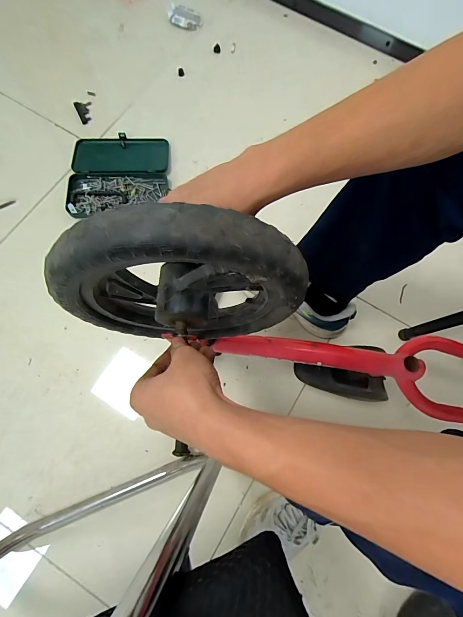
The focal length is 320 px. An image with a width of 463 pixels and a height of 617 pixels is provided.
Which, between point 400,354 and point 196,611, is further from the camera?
point 400,354

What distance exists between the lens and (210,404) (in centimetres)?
22.6

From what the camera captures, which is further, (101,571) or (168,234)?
(101,571)

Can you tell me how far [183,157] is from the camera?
2.817ft

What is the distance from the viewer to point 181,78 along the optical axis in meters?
0.930

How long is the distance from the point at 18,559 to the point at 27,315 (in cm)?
47.5

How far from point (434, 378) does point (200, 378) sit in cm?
74.3

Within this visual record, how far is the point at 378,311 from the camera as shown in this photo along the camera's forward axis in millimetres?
777

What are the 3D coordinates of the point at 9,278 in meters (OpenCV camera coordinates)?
(-0.513, -0.069, 0.738)

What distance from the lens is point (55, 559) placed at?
1.956 ft

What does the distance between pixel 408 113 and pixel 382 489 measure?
253 millimetres

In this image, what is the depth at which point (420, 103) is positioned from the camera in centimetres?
23.1

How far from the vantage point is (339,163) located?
258 millimetres

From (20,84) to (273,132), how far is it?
0.711 metres

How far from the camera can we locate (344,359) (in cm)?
50.4

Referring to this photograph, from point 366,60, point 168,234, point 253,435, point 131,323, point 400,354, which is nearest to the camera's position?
point 253,435

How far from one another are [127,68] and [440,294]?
103.4cm

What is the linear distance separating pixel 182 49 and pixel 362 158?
978 millimetres

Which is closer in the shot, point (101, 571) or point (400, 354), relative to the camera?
point (400, 354)

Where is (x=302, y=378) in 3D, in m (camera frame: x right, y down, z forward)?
(0.138, 0.137, 0.627)

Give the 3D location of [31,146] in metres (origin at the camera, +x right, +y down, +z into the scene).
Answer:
(-0.539, -0.437, 0.861)

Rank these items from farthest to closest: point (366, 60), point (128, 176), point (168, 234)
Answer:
point (366, 60) → point (128, 176) → point (168, 234)

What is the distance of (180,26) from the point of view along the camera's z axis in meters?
0.963
